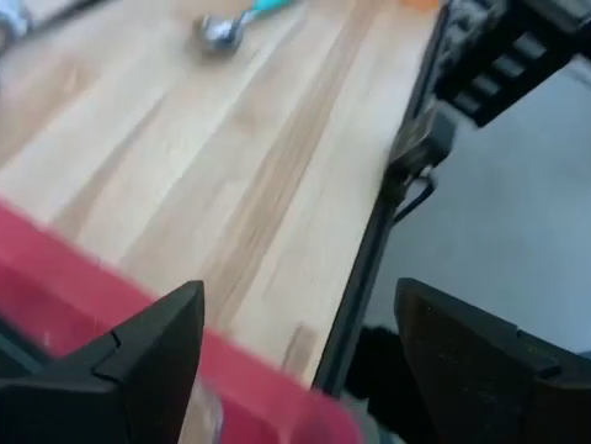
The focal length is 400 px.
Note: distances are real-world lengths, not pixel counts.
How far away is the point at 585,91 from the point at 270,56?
2908mm

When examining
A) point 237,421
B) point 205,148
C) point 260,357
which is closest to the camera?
point 237,421

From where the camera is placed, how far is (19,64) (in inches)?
9.97

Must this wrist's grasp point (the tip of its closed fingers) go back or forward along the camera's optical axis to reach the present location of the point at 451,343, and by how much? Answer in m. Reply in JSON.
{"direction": "back", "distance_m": 0.028}

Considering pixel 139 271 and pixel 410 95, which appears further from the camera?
pixel 410 95

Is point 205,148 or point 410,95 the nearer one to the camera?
point 205,148

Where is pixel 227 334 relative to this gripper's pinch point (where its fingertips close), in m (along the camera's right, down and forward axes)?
(-0.043, 0.048, 0.129)

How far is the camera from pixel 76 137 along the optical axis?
250 mm

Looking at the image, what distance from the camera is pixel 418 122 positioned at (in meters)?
0.34

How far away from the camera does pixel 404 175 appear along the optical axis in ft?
1.10

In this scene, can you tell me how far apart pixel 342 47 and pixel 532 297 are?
5.050 feet

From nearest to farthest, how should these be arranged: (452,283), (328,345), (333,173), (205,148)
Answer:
(328,345) < (205,148) < (333,173) < (452,283)

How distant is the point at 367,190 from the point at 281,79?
0.12 metres

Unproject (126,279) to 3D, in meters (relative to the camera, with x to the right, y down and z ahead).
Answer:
(-0.100, 0.034, 0.227)

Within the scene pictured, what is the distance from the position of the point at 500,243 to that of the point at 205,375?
1.67m

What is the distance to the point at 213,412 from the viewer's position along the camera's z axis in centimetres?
21.4

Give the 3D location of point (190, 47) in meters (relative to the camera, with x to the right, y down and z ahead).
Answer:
(-0.087, -0.143, 0.322)

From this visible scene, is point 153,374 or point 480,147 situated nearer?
point 153,374

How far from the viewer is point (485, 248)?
1604 millimetres

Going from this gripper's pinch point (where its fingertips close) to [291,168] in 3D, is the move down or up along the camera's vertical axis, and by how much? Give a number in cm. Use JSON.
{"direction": "up", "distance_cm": 6.2}

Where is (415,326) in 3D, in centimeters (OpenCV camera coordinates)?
(2.8, 2.5, 9.6)

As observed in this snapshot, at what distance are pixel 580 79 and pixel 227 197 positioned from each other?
3.09 meters

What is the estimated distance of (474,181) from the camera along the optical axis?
5.743ft

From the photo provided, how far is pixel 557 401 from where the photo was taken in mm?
58

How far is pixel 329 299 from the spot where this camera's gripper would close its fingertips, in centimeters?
17.4

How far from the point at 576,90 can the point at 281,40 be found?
2.80m

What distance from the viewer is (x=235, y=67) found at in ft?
1.10
